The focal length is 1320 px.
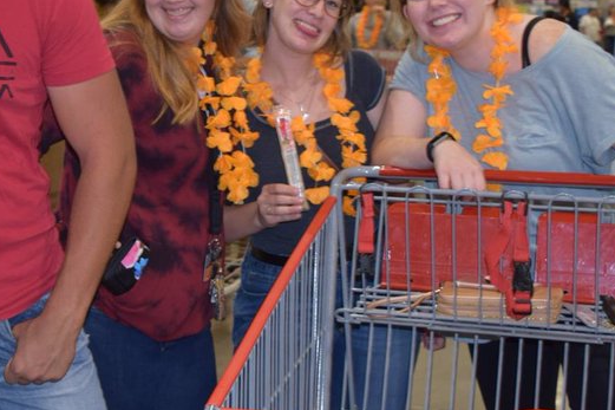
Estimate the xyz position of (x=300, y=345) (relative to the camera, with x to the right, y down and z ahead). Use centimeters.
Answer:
(-1, 25, 237)

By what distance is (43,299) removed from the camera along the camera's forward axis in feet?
7.17

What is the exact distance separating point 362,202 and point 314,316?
23 centimetres

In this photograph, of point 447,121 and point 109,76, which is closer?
point 109,76

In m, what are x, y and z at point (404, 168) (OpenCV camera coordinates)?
(0.19, -0.07, 2.69)

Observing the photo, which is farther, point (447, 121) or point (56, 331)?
point (447, 121)

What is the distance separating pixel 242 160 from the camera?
9.34 ft

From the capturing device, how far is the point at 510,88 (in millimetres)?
2832

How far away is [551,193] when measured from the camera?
8.59 ft

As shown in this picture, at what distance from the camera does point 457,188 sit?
246cm

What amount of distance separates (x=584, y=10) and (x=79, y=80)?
32.9m

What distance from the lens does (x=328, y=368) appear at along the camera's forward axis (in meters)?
2.49

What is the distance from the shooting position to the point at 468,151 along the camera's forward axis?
2726mm

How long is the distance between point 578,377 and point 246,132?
0.89m

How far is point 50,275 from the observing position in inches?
87.1

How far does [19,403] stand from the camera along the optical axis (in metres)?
2.14

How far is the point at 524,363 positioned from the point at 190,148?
1125 millimetres

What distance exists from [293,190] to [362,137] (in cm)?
38

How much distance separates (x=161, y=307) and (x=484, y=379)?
87cm

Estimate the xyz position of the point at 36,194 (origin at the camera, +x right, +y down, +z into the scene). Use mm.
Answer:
(-452, -16, 2171)
